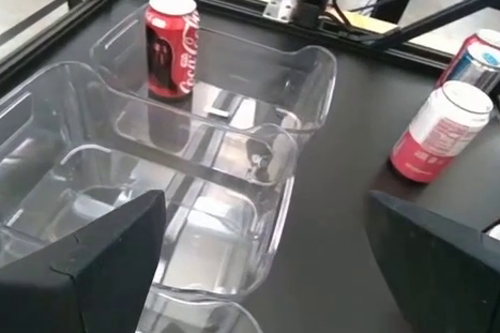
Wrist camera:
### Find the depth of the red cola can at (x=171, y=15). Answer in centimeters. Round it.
Maybe 40 centimeters.

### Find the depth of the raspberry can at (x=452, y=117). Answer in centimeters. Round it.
Maybe 37 centimeters.

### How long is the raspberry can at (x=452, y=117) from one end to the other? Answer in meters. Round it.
close to 0.13 meters

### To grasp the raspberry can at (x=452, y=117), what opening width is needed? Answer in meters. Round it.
That'd be about 0.06 meters.

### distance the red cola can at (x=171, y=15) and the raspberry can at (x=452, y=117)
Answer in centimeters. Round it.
Approximately 33 centimeters.

